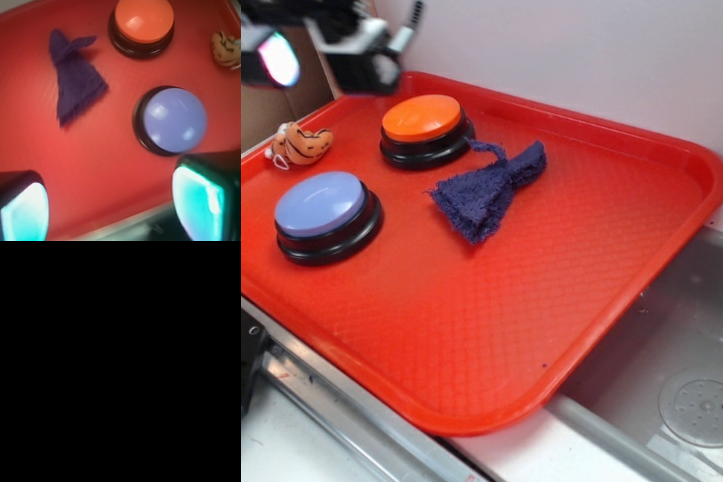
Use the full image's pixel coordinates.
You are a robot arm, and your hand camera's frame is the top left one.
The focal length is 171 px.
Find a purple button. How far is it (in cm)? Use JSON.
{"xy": [174, 120], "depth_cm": 18.6}
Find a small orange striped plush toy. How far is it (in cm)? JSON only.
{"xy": [232, 49], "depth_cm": 20.2}
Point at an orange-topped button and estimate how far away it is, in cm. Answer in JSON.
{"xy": [143, 20], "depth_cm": 19.0}
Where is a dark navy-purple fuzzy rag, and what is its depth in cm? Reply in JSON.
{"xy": [75, 81], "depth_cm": 20.8}
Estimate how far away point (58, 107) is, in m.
0.208
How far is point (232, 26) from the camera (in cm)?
23.0
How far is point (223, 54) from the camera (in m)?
0.206
